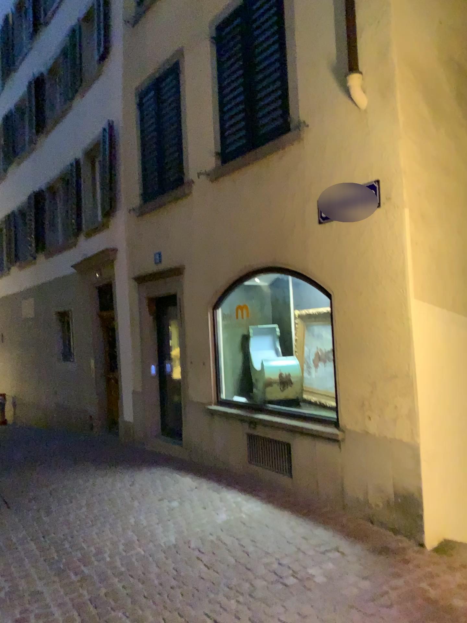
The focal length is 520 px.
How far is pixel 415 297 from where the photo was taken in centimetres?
382

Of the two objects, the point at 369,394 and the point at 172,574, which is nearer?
the point at 172,574

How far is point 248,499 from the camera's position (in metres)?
4.77

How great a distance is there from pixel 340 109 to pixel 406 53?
0.61 m

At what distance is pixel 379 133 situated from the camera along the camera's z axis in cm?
384

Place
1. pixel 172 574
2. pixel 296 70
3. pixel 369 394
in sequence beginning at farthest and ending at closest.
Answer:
pixel 296 70 > pixel 369 394 > pixel 172 574

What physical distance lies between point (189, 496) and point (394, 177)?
3.41m

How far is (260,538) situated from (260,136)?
356 cm

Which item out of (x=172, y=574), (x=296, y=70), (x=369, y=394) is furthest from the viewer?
(x=296, y=70)

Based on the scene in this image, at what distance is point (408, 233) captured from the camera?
12.8ft

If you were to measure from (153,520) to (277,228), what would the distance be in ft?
9.21

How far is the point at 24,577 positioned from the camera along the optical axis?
3.53 m

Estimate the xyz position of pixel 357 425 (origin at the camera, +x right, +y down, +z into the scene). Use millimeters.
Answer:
(985, 954, 4059)

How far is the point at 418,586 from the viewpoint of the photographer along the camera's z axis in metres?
3.02

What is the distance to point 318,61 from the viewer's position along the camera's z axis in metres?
4.39

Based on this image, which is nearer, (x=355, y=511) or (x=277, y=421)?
(x=355, y=511)

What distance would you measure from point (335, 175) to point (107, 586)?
11.3 feet

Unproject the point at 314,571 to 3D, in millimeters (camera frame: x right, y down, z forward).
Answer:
(516, 1695, 3271)

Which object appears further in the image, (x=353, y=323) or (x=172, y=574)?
(x=353, y=323)

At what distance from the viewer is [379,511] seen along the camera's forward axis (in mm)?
3832

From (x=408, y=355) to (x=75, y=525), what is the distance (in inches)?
123

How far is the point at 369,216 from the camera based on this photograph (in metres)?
3.92

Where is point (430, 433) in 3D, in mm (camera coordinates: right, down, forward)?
(1404, 910, 3652)
